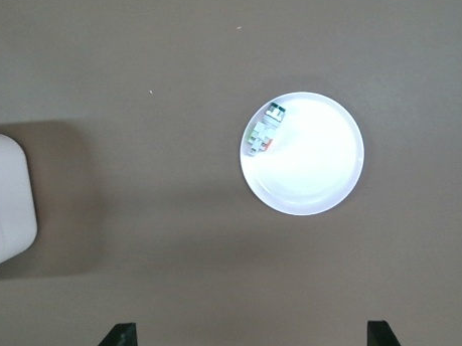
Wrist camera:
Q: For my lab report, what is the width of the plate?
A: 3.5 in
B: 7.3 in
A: B
